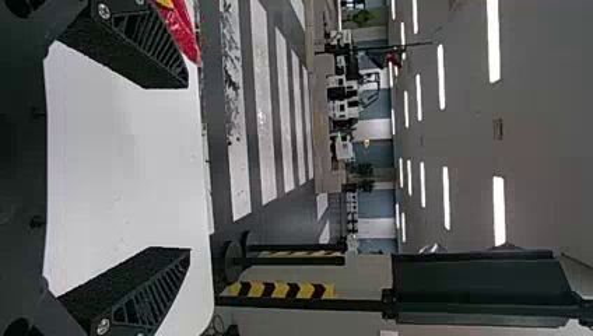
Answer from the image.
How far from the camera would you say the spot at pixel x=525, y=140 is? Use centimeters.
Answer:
308
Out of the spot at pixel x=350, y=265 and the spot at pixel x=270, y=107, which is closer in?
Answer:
spot at pixel x=350, y=265
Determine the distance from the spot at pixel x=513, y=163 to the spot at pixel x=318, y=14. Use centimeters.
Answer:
582
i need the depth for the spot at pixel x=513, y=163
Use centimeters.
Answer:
334
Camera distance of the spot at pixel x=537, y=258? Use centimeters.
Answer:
136
